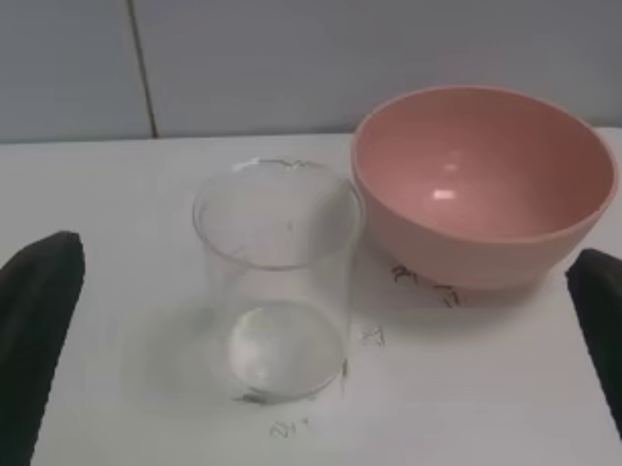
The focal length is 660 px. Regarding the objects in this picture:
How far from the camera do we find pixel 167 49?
1.581 ft

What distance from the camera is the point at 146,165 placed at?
0.506 m

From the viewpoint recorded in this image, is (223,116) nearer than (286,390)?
No

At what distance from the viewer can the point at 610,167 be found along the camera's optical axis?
38.2 centimetres

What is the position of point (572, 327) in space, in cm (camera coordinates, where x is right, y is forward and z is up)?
(15.3, 39.2, -5.6)

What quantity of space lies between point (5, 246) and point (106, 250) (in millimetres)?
72

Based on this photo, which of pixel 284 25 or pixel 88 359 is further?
pixel 284 25

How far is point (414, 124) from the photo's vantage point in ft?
1.452

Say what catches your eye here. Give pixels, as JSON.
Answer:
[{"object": "beaker", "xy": [276, 284]}]

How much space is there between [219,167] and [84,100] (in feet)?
0.383

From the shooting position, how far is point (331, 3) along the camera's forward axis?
46.4cm

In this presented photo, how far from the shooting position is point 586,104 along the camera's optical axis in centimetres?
53.0

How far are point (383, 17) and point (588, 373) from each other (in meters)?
0.271

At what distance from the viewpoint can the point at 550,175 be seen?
1.422 feet

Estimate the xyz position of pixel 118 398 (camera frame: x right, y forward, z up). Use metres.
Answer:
(-0.106, 0.350, -0.091)

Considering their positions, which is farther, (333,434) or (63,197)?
(63,197)

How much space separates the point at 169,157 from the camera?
512 mm

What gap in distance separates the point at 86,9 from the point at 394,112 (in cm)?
22.3
